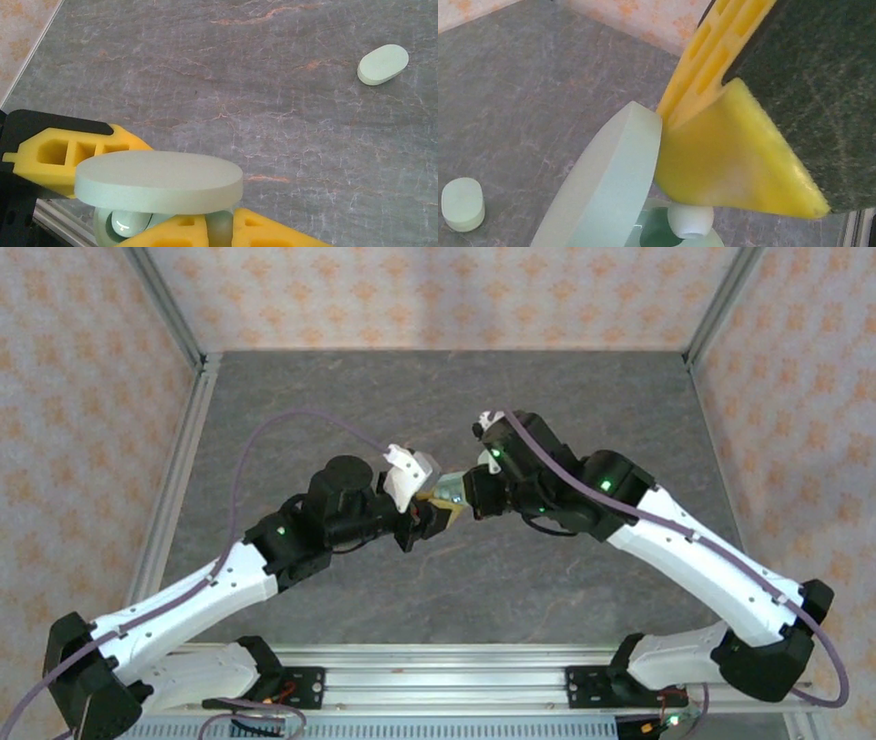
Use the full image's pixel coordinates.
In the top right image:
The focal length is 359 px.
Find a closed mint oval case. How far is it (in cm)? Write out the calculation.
Pixel: (462, 204)
Edge pixels: (441, 204), (484, 204)
Span in the image = 484 - 441 = 43 px
Physical span ≈ 4.3 cm
Depth = focal length · physical span / span in the image = 359 · 4.3 / 43 = 35.9 cm
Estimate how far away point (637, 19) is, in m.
0.74
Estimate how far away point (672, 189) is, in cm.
8.9
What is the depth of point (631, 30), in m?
0.77
